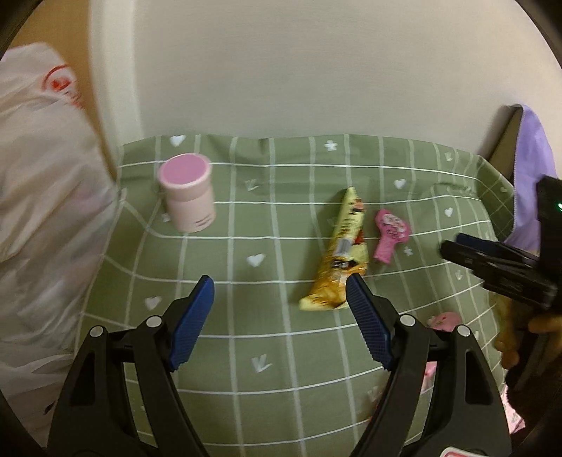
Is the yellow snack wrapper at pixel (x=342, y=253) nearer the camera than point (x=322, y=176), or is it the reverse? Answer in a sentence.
From the camera's viewpoint, the closer of the yellow snack wrapper at pixel (x=342, y=253) and point (x=322, y=176) is the yellow snack wrapper at pixel (x=342, y=253).

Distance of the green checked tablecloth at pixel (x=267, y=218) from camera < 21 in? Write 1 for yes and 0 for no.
1

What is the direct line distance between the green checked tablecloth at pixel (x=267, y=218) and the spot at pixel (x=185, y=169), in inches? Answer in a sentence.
The distance separating the green checked tablecloth at pixel (x=267, y=218) and the spot at pixel (x=185, y=169) is roughly 4.0 in.

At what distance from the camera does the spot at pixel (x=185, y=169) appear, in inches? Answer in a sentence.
In camera coordinates, the spot at pixel (x=185, y=169) has a depth of 6.9 in.

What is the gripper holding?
The gripper at the bottom is open and isn't holding anything.

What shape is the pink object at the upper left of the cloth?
It is roughly a cylinder.

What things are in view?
There is a green checked cloth, a yellow and brown packet, a pink cylinder, other small pink objects, white plastic, some purple fabric, a dark gripper and part of another robot arm.

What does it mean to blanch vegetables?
Boil briefly, then cool in ice water

